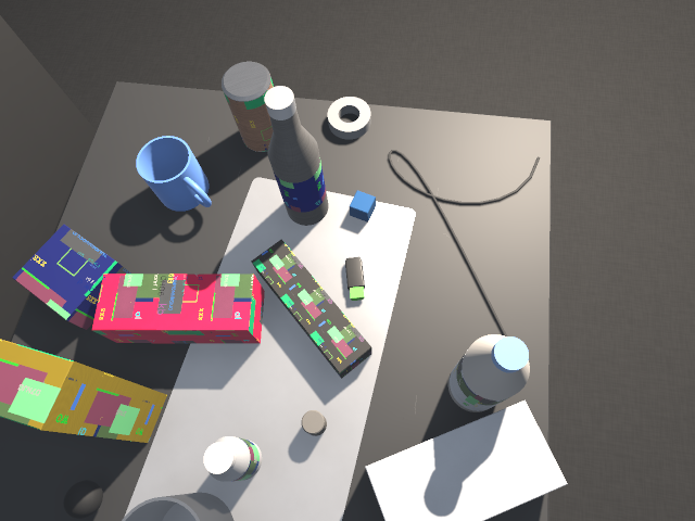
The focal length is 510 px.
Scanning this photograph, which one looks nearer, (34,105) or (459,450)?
(459,450)

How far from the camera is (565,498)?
1143 mm

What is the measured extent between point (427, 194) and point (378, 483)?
38.7 cm

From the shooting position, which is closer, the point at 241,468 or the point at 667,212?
the point at 241,468

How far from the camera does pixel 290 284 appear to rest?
2.115 feet

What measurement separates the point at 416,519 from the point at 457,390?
0.139 meters

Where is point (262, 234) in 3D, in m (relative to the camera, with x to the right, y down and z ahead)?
(-0.119, -0.036, 0.715)

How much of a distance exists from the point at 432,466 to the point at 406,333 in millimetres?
173

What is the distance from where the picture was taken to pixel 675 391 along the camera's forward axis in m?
1.217

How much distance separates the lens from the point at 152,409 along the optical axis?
1.993ft

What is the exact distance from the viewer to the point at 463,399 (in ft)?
1.879

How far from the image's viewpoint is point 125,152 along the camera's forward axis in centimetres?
78.2

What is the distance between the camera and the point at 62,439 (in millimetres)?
625

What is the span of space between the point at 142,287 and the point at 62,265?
4.97 inches

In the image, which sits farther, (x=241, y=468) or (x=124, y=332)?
(x=124, y=332)

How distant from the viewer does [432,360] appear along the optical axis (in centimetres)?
63.7

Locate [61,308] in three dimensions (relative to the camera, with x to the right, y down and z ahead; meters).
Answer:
(-0.356, 0.060, 0.635)
